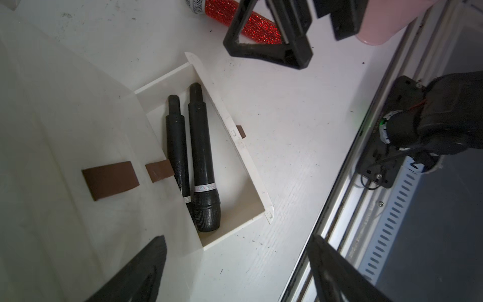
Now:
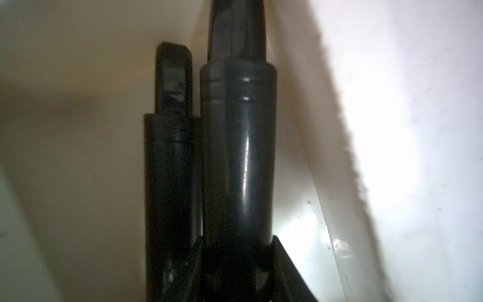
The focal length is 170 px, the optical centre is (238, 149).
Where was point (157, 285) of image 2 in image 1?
[181, 176]
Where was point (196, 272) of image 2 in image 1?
on the gripper
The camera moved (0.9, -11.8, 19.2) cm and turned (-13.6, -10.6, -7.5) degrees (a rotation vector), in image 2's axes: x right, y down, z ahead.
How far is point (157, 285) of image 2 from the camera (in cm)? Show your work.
Same point in image 1: (181, 176)
Lens distortion: small, but non-square pixels can throw off triangulation
Depth ≈ 10.7 cm
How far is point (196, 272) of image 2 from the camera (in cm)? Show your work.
Same point in image 1: it moves with the camera, so can't triangulate
Depth ≈ 6.2 cm
